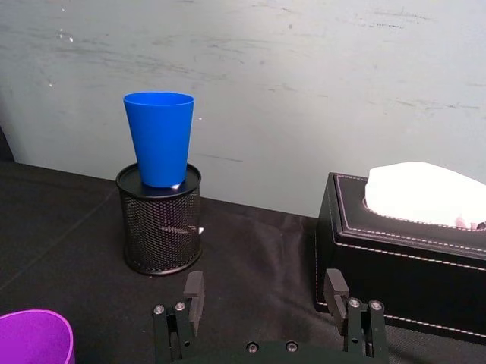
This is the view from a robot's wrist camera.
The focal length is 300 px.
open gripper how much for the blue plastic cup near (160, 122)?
0.05 meters
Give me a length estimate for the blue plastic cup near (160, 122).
0.09 meters
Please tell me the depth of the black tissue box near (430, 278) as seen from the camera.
0.25 meters
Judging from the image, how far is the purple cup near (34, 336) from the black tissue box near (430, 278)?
0.29 meters
